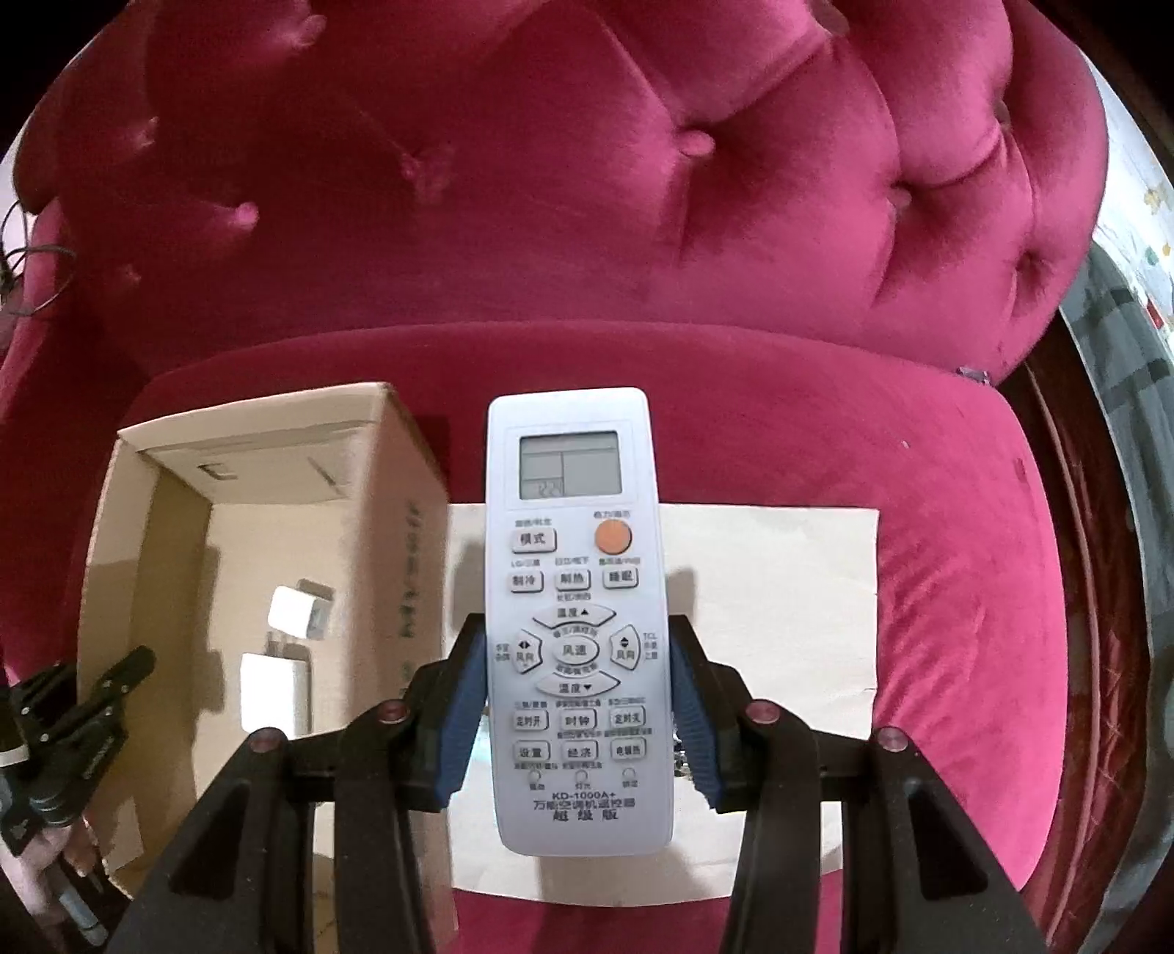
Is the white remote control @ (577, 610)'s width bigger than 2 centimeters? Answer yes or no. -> yes
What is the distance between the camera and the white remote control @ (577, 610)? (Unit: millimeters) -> Approximately 108 millimeters.
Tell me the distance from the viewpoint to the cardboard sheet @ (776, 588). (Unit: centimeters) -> That's 24.6 centimeters.
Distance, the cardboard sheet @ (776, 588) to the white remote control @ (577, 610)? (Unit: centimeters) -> My estimate is 18.2 centimeters.
